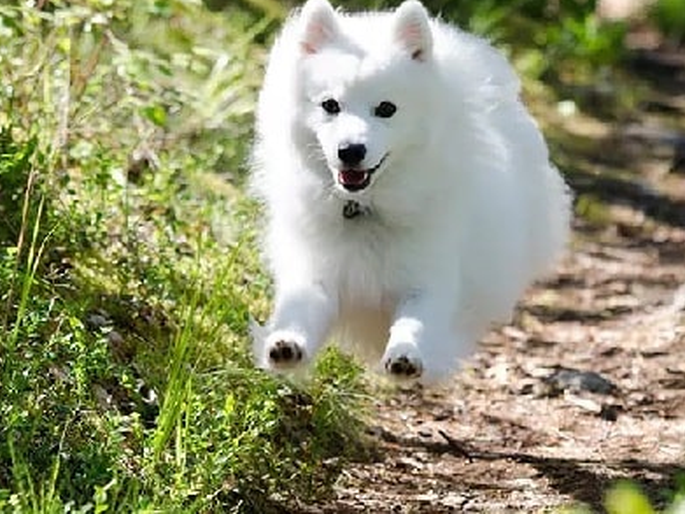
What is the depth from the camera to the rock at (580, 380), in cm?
1188.3
